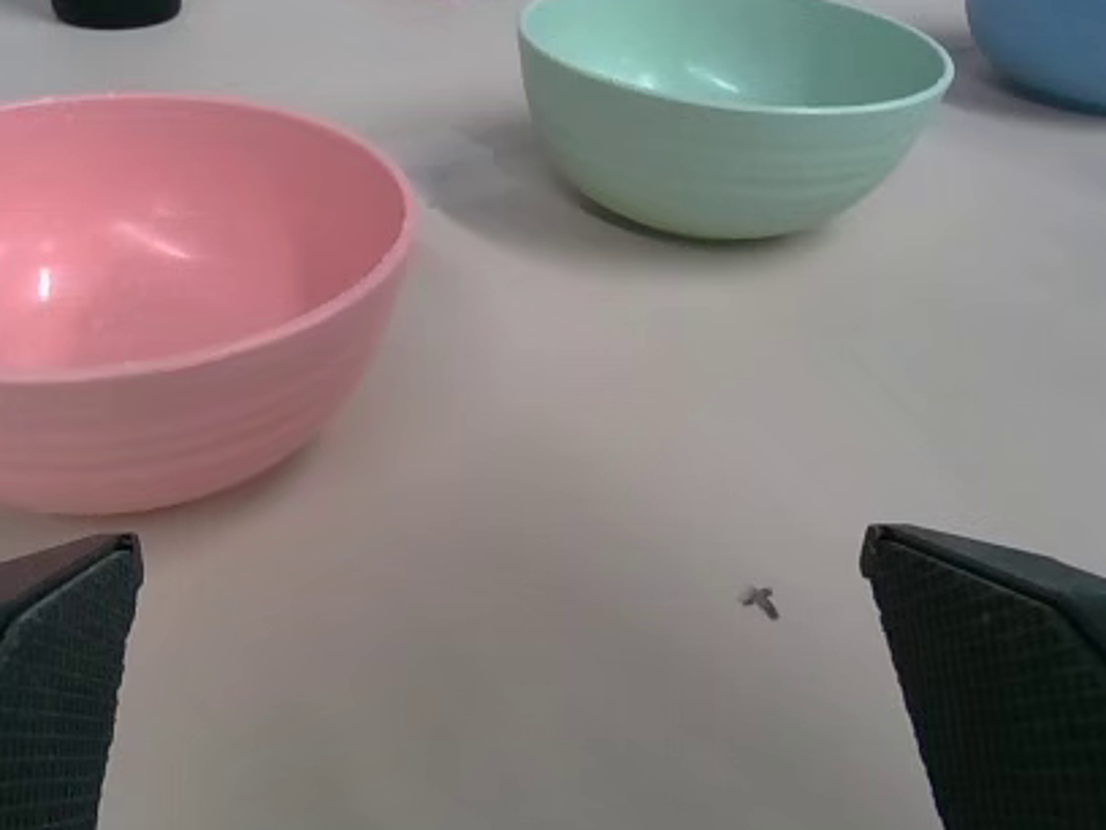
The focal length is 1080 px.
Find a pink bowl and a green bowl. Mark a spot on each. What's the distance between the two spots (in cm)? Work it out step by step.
Pink bowl: pixel (77, 305), depth ≈ 28.8 cm
Green bowl: pixel (836, 82), depth ≈ 36.3 cm
Difference across the image ≈ 25.1 cm
Depth difference = 36.3 - 28.8 = 7.5 cm
Total distance = √(difference across the image² + depth difference²) = √(25.1² + 7.5²) = 26.2 cm
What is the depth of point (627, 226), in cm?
34.9
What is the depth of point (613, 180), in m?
0.325
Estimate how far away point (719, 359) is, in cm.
28.7
